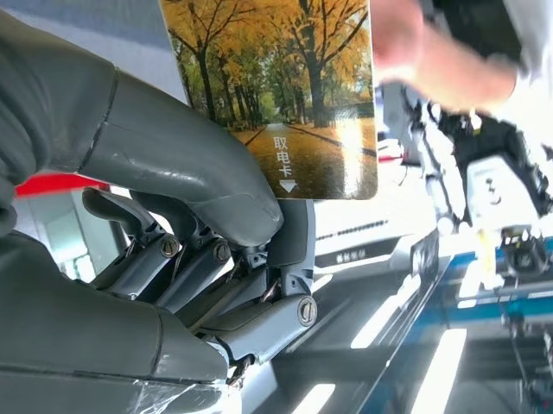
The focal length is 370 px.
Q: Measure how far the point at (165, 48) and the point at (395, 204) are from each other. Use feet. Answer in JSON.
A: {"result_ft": 23.1}
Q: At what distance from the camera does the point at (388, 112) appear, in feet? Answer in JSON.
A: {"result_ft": 11.3}
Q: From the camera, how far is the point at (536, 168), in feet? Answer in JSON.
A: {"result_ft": 5.8}
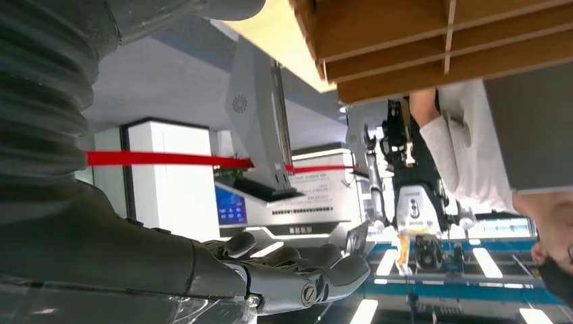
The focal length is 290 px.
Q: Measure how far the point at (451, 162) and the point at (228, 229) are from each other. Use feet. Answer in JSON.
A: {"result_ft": 31.8}
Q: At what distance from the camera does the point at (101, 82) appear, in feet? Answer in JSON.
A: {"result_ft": 7.5}
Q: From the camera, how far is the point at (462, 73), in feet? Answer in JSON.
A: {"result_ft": 0.8}
